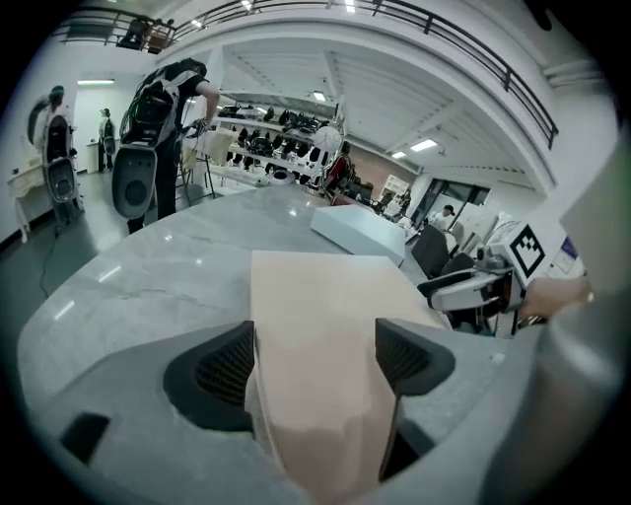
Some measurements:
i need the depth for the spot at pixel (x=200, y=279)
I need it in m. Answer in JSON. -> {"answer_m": 0.172}
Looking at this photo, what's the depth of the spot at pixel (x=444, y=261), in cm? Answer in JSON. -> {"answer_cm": 109.2}
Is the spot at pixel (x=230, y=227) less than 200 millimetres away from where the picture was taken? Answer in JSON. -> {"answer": false}
